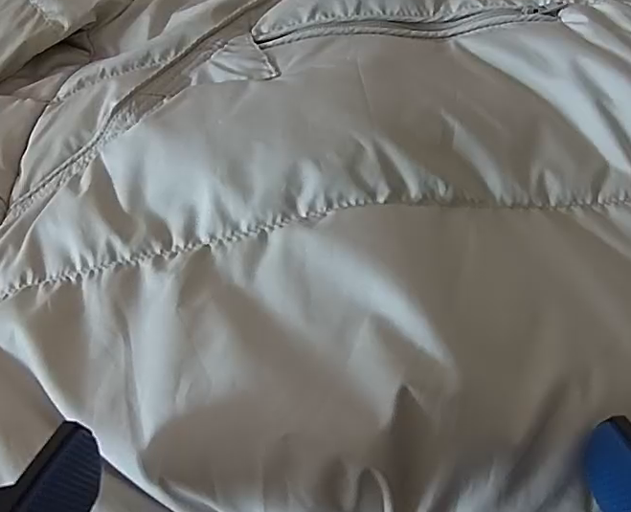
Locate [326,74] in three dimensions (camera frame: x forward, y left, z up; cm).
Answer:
(20.2, -0.4, 6.4)

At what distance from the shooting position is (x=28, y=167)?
21.2 centimetres

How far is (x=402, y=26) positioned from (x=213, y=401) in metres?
0.171

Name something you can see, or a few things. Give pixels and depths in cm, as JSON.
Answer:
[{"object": "large cream puffer jacket", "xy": [349, 214], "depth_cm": 16.4}]

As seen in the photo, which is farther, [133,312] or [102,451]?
[133,312]

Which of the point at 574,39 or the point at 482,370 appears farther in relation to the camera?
the point at 574,39

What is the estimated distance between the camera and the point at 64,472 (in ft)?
0.313

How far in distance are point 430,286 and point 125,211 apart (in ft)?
0.316

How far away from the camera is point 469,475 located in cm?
12.1

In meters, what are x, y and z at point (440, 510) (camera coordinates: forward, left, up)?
(0.120, -0.027, -0.056)

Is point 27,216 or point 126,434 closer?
point 126,434

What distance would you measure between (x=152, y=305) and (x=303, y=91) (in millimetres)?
89

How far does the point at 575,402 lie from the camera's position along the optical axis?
0.127 m

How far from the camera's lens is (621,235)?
0.159 m

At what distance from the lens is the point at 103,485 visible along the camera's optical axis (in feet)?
0.416

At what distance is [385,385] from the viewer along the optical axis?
13.1 cm

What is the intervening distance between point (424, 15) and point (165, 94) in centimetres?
10.9

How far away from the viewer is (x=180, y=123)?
19.4cm
